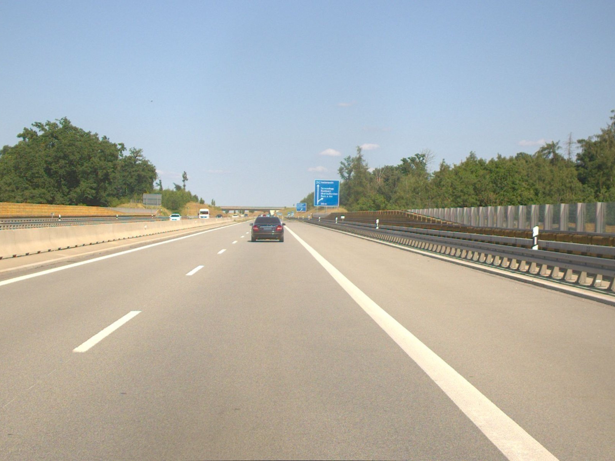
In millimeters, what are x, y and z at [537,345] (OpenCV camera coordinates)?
(2640, 1312, 15186)

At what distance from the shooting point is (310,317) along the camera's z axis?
19.1 meters

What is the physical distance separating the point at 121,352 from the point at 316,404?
4.32 m

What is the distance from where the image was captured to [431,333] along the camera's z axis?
1652 centimetres

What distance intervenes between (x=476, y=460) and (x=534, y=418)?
1.73 metres

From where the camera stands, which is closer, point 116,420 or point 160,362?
point 116,420

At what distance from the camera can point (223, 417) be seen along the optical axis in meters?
9.78

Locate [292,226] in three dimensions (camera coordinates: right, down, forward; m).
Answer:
(-0.80, -0.21, 68.86)

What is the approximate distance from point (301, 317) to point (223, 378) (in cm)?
702

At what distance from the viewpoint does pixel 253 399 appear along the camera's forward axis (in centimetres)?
1070

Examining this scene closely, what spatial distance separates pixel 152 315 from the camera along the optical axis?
1898cm

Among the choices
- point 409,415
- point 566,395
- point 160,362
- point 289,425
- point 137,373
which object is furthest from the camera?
point 160,362

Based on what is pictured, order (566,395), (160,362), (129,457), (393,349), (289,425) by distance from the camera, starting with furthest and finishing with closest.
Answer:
(393,349) > (160,362) > (566,395) > (289,425) > (129,457)

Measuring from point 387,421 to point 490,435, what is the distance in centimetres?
94

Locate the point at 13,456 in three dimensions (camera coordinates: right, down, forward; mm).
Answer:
(-1828, 1400, 8166)

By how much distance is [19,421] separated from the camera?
9.62 meters

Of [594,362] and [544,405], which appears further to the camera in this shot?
[594,362]

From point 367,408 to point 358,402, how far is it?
0.34 meters

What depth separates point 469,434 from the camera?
9192 millimetres

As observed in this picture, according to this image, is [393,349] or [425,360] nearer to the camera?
[425,360]

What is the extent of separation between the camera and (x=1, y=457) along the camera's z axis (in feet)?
26.7

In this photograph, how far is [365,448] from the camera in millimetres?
8504

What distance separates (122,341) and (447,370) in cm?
432
